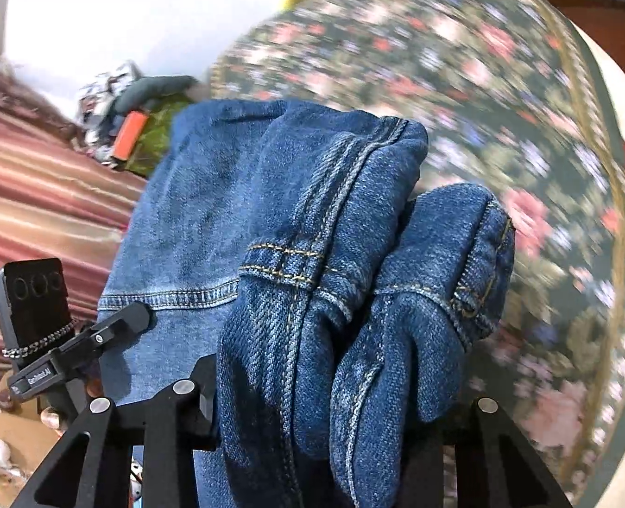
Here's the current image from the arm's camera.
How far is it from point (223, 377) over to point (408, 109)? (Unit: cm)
Just about 26.3cm.
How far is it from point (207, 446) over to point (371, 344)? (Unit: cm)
Just about 5.3cm.
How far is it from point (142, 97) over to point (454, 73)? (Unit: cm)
Just about 151.9cm.
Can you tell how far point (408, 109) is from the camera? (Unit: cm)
That's 23.5cm.
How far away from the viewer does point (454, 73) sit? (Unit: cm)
Looks like 24.7cm.
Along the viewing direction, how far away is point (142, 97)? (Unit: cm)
Close to 114.9cm.
